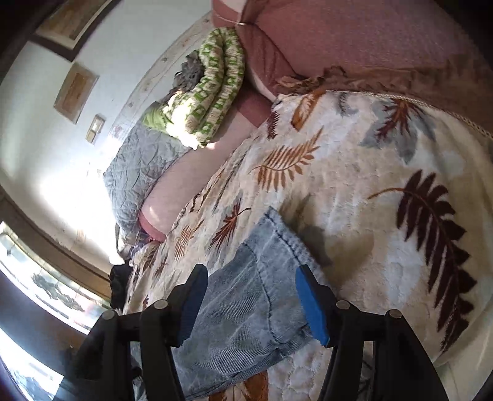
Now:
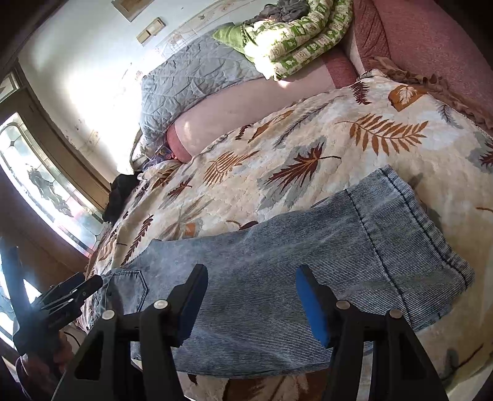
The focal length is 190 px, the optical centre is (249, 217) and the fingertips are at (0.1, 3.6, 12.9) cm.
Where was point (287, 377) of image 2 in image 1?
[234, 387]
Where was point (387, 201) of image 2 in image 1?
[270, 239]
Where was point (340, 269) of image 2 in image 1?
[240, 306]
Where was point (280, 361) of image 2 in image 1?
[222, 376]
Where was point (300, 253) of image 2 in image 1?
[220, 301]
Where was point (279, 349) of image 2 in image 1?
[218, 368]
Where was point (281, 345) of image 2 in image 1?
[218, 365]
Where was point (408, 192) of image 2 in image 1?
[280, 227]
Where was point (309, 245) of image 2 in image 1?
[225, 293]
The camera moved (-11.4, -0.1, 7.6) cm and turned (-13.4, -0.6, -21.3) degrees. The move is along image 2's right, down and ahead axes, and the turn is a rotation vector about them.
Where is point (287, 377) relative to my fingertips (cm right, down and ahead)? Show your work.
In image 1: (234, 387)
Lens distortion: too large to triangulate
Depth by eye: about 12.2 cm
Right of the camera: about 3.3 cm
Down from the camera: about 14.3 cm
From the fingertips = (right, down, depth) - fingertips = (3.3, 14.3, 12.2) - (0.1, 3.6, 12.9) = (3.2, 10.7, -0.7) cm
Would closing now pinch that exact spot? no
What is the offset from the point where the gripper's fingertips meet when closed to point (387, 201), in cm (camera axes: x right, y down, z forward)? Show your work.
In image 1: (270, 239)
Lens distortion: too large to triangulate
Depth by eye: about 15.2 cm
Right of the camera: about 13.8 cm
Down from the camera: about -1.6 cm
From the fingertips = (right, down, depth) - fingertips = (13.8, -1.6, 15.2) - (0.1, 3.6, 12.9) = (13.7, -5.2, 2.3) cm
Would closing now pinch that exact spot? no
